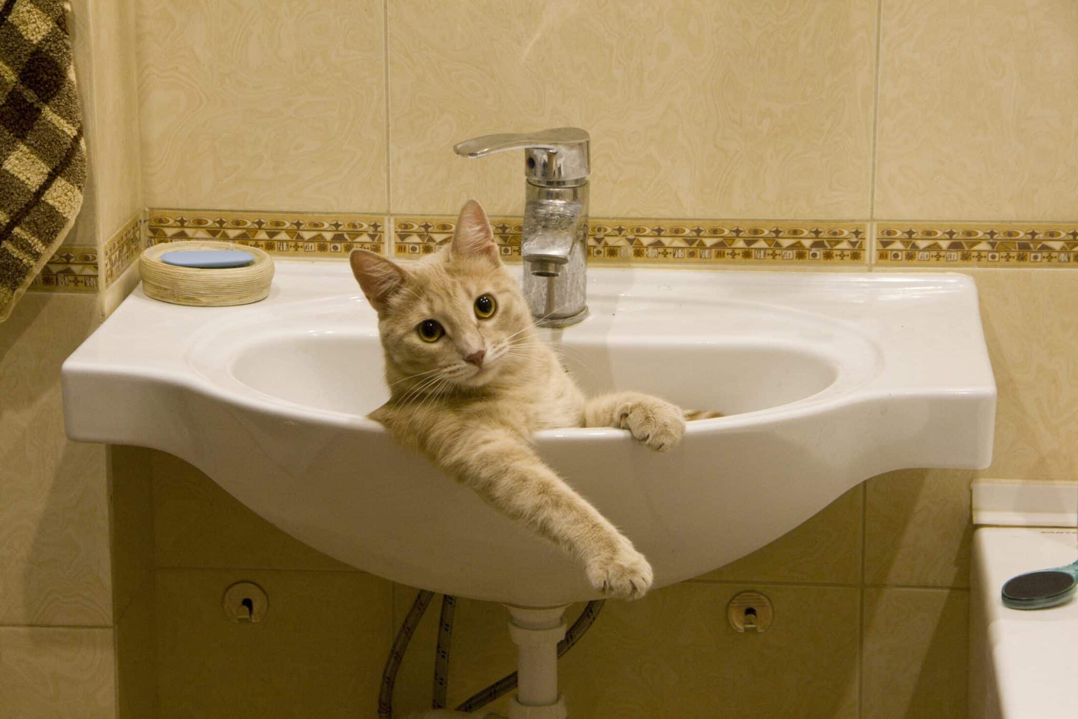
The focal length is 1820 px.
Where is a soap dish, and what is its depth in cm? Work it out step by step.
Location: (205, 278)
Edges: (141, 273), (272, 279)
Size in the image = √((272 − 141)² + (279 − 273)²) = 131 px
Actual size ≈ 9.9 cm
Depth = focal length × actual size ÷ size in the image = 1820 × 9.9 ÷ 131 = 137.5 cm
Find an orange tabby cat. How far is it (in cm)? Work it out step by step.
Location: (499, 395)
Edges: (370, 252), (645, 592)
Size in the image = √((645 − 370)² + (592 − 252)²) = 437 px
Actual size ≈ 28.9 cm
Depth = focal length × actual size ÷ size in the image = 1820 × 28.9 ÷ 437 = 120.4 cm
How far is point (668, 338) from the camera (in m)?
1.376
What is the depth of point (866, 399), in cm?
119.8
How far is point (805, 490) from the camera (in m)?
1.206
